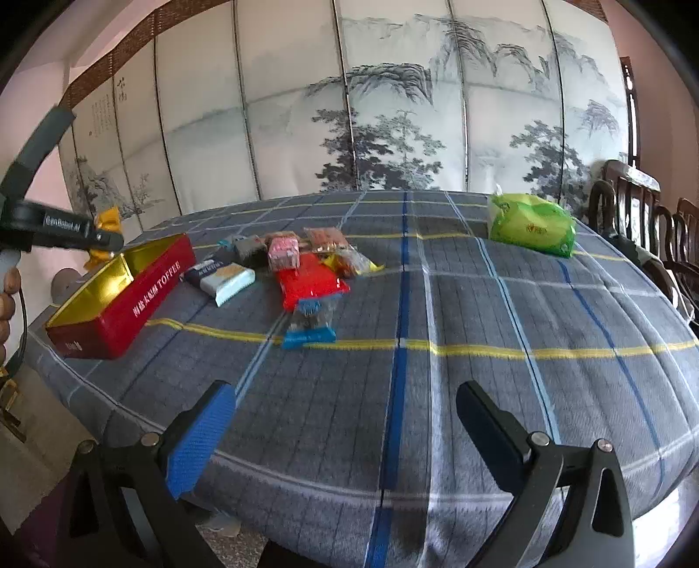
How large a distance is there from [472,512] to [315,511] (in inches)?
2.91

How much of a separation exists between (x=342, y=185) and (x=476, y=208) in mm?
734

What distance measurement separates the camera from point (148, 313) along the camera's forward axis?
25.8cm

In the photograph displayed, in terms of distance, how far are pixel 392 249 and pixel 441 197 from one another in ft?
1.097

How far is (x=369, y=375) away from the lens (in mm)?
169

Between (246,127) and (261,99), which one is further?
(246,127)

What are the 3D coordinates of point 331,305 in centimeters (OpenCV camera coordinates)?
(-1.0, 0.2, 22.0)

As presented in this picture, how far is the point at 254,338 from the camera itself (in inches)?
8.38

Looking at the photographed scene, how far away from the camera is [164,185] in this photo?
1.158m

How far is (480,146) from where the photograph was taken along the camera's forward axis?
89.5 centimetres

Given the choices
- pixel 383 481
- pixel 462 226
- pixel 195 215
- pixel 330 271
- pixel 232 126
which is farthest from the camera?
pixel 232 126

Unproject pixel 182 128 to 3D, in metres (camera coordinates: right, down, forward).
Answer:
(-0.822, -0.881, 0.963)

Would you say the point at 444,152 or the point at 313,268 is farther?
the point at 444,152

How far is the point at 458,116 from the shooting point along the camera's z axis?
0.838 m

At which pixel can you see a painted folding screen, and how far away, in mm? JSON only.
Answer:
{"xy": [393, 109], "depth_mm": 858}

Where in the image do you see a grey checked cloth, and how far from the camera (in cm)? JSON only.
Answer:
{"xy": [481, 328], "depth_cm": 19.1}

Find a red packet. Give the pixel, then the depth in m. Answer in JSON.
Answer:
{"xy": [310, 280], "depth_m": 0.257}

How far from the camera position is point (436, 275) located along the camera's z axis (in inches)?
10.24

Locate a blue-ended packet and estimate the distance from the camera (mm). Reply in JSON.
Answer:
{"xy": [310, 326], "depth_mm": 201}

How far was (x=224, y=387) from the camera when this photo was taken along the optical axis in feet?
0.307

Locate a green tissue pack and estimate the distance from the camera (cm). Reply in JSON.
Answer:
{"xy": [531, 225], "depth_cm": 28.2}

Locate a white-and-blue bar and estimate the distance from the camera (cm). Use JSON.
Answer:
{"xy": [221, 278], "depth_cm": 28.2}

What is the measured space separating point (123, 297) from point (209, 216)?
0.531 metres
